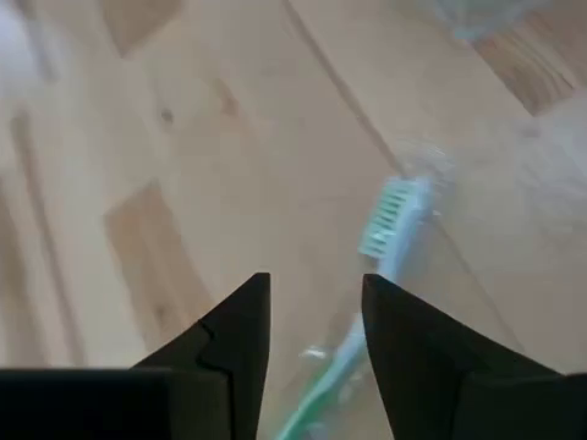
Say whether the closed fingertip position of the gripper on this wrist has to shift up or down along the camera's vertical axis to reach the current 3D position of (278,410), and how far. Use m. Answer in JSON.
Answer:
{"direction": "down", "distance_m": 0.052}

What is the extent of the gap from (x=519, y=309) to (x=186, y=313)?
125 millimetres

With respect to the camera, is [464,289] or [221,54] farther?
[221,54]

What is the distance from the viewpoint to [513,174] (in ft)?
0.434

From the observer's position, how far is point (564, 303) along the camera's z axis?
0.397 ft

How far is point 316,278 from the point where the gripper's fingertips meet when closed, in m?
0.041

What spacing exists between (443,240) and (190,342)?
0.325 feet

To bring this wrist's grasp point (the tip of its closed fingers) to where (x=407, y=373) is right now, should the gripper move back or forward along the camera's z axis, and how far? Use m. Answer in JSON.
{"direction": "back", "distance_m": 0.033}

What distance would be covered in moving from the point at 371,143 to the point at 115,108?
5.45 inches

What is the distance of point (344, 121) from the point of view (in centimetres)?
15.7

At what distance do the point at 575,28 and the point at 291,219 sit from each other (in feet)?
0.376

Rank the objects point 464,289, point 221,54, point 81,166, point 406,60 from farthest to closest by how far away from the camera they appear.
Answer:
point 81,166 > point 221,54 > point 406,60 > point 464,289

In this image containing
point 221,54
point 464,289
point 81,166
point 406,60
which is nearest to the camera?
point 464,289

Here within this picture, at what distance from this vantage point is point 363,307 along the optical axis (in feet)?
0.335

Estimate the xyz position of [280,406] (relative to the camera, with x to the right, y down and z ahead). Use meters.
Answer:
(-0.005, 0.070, 0.147)

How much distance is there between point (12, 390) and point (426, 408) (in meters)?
0.062

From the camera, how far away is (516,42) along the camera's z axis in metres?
0.138

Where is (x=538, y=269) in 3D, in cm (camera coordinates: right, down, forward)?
(7.6, 1.5, 12.5)

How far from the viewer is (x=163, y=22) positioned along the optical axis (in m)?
0.204

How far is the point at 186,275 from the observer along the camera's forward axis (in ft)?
0.565

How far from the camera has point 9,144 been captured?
23.6cm

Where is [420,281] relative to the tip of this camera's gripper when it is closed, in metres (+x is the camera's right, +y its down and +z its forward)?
(0.037, 0.002, 0.027)

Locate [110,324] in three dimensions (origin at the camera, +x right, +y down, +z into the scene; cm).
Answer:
(-8.6, 4.9, 18.3)

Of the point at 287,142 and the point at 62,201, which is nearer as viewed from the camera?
the point at 287,142

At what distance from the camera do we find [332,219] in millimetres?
152

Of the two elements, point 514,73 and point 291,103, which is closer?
point 514,73

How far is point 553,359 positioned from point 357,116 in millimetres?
103
